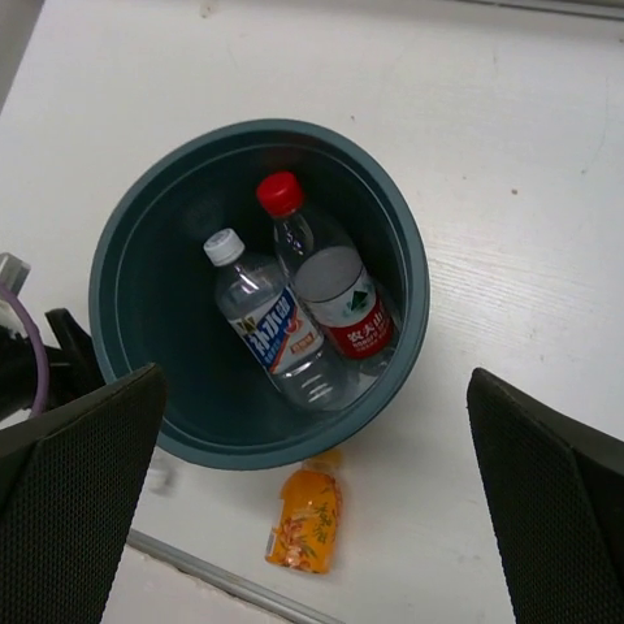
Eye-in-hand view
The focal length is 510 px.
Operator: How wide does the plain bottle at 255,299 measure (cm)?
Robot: about 5.7 cm
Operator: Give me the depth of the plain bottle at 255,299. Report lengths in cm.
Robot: about 42.9 cm
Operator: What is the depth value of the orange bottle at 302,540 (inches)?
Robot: about 18.3 in
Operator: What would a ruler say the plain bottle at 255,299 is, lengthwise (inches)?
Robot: about 7.4 in
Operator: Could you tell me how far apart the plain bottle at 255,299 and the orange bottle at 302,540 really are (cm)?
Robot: about 22.5 cm
